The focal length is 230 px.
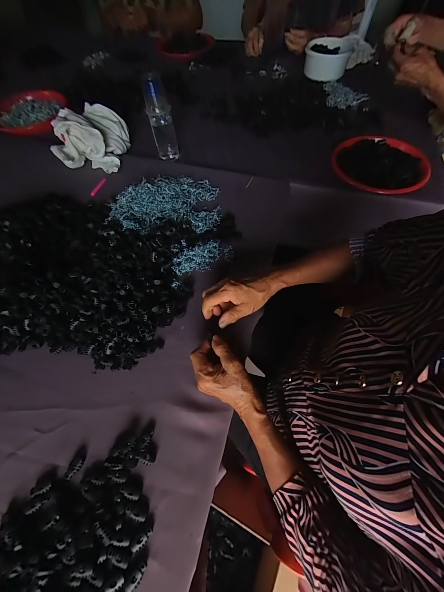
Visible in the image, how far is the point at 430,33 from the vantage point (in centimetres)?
61.6

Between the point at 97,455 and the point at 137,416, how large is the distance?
0.071 m

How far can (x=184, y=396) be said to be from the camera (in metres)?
0.372

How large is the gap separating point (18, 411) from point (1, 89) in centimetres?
129.7

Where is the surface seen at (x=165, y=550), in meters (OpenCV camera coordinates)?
(-0.071, 0.317, 0.290)

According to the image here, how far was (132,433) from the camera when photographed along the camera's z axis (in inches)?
13.60

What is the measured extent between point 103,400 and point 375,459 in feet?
1.203

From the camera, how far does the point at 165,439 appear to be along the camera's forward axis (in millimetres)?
346

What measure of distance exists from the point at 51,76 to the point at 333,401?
4.892 ft

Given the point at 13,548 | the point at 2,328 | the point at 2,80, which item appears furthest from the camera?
the point at 2,80

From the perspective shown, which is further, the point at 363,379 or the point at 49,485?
the point at 49,485

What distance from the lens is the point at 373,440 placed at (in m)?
0.191

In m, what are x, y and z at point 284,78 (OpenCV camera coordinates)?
(0.242, -0.849, 0.905)

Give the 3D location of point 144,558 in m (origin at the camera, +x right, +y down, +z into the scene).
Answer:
(-0.095, 0.322, 0.285)

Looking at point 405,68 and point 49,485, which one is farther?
point 405,68

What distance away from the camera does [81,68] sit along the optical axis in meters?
1.004

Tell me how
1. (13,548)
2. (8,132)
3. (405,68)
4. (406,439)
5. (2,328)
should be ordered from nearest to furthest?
1. (406,439)
2. (13,548)
3. (2,328)
4. (405,68)
5. (8,132)

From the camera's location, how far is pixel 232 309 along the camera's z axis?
0.377 meters

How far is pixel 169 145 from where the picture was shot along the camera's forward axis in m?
0.674

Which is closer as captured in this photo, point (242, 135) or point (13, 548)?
point (13, 548)

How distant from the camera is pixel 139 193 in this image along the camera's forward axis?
22.03 inches

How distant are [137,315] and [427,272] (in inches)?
15.67

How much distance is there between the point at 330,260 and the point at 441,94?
604 mm
